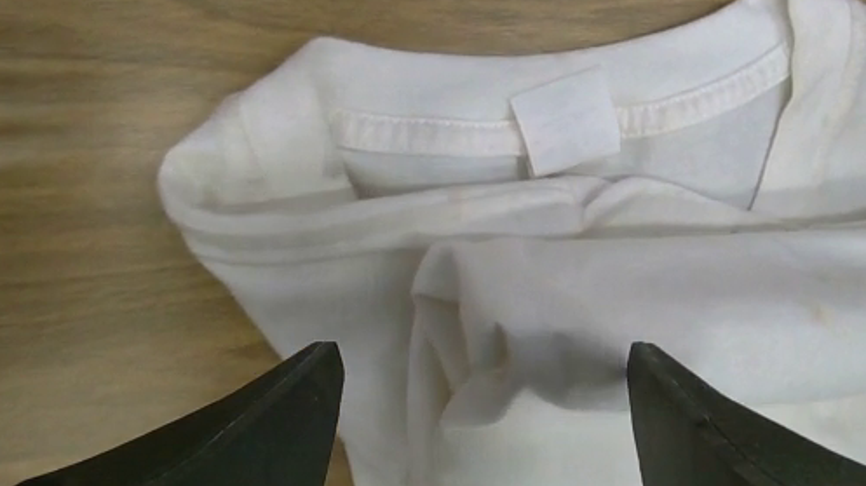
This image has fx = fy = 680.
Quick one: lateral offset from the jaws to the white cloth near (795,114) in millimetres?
99 millimetres to the right

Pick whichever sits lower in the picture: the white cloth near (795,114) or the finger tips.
the finger tips

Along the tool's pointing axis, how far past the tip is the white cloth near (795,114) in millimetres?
100 millimetres

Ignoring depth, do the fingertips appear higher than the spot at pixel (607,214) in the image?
no

